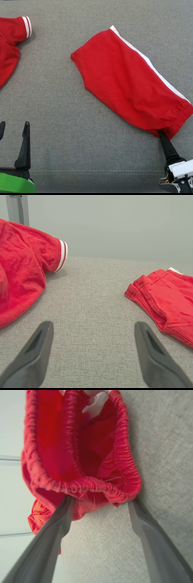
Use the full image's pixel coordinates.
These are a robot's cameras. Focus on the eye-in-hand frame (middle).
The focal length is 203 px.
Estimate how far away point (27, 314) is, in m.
0.28
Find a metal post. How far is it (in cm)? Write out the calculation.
Location: (16, 199)
Edges: (6, 200), (27, 199)
Size in the image = √((27 - 6)² + (200 - 199)²) = 21 px
Real size ≈ 6.7 cm
Depth = focal length × real size / size in the image = 203 × 6.7 / 21 = 64.8 cm
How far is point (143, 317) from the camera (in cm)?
29.7
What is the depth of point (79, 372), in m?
0.23
